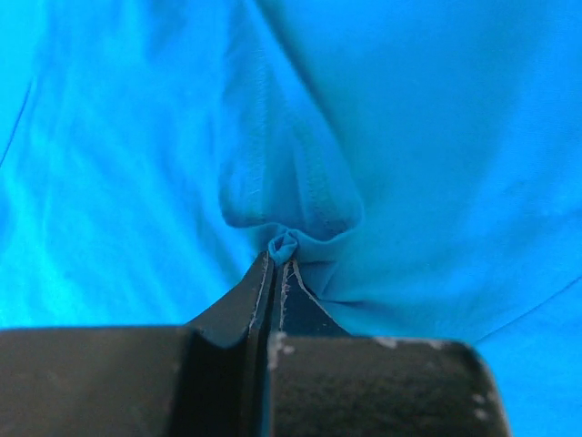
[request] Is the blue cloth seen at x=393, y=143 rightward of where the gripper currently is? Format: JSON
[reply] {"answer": true}
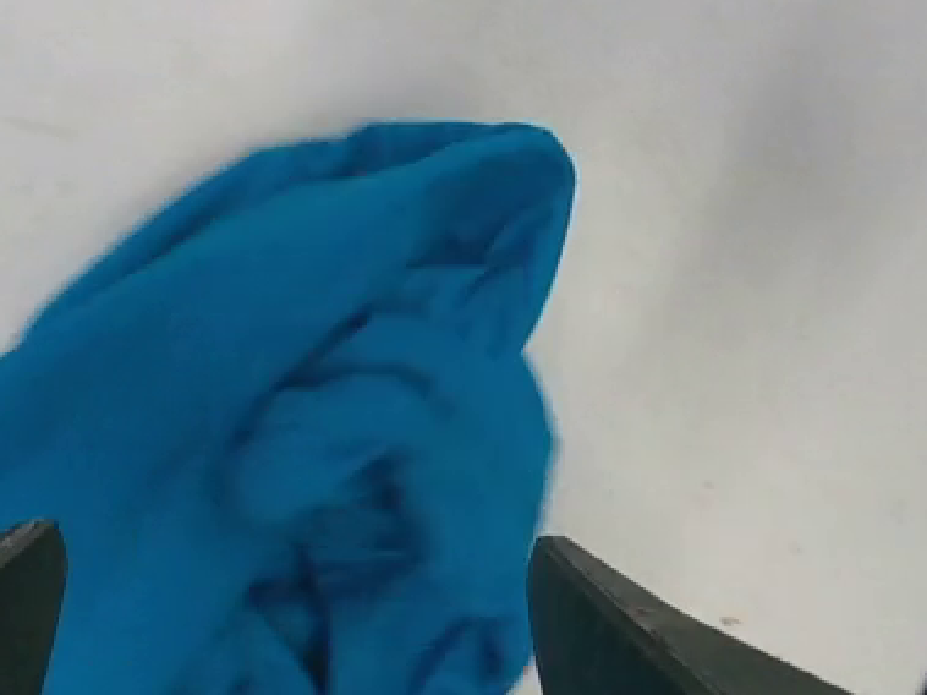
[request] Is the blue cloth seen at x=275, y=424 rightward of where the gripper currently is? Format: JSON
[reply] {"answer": false}
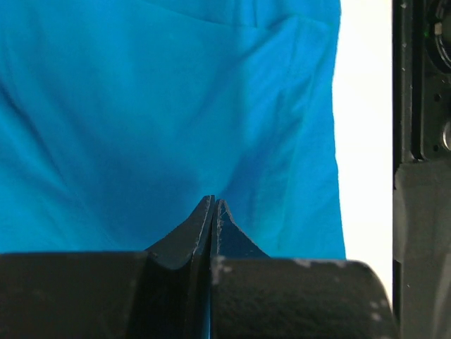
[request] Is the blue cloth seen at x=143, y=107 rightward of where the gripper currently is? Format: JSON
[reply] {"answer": false}
